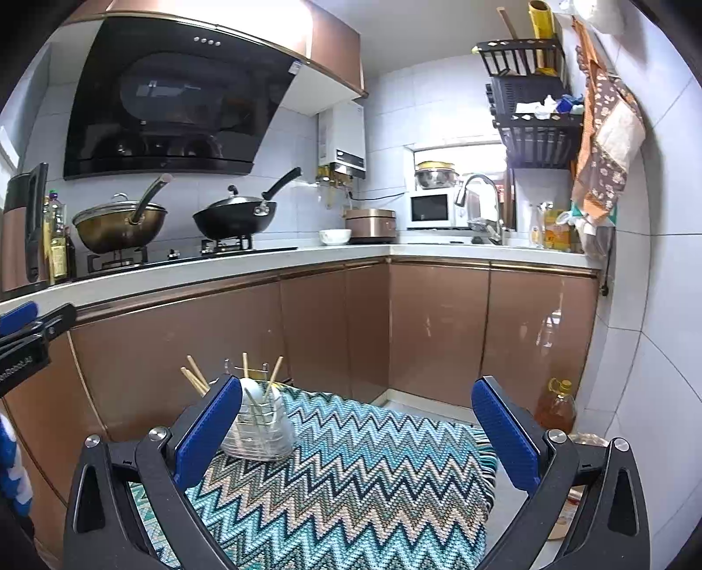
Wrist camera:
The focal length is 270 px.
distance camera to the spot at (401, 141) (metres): 1.600
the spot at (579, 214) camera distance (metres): 0.568
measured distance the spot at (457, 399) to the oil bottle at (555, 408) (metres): 0.467
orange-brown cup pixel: can't see any orange-brown cup
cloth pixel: (351, 465)
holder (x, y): (259, 434)
